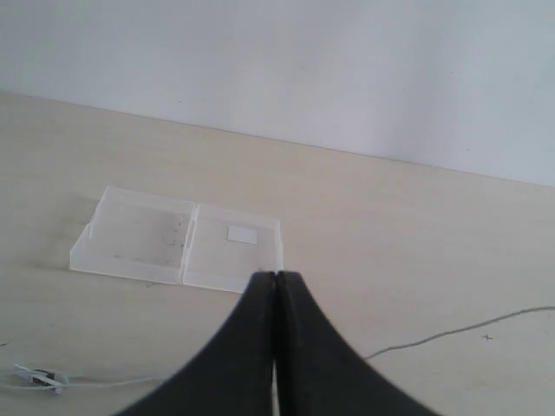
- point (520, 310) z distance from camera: 469 millimetres
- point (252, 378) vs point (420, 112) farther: point (420, 112)
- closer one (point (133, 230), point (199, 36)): point (133, 230)
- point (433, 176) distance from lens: 731 millimetres
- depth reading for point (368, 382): 68 millimetres
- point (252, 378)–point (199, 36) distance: 609 millimetres
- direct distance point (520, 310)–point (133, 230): 421 millimetres
